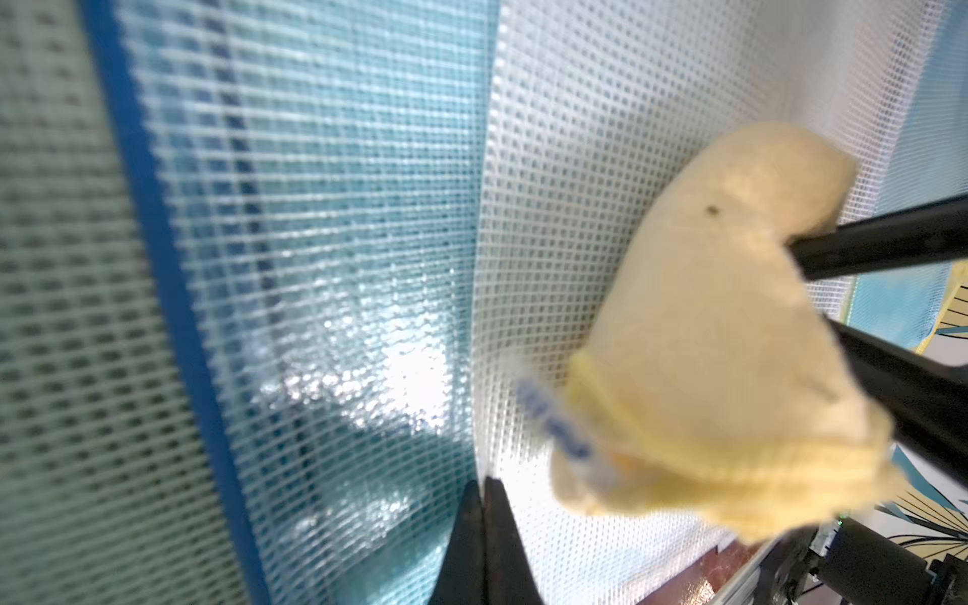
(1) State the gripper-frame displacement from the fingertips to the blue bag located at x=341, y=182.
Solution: Left 1.0 inches / up 3.1 inches / back 0.1 inches
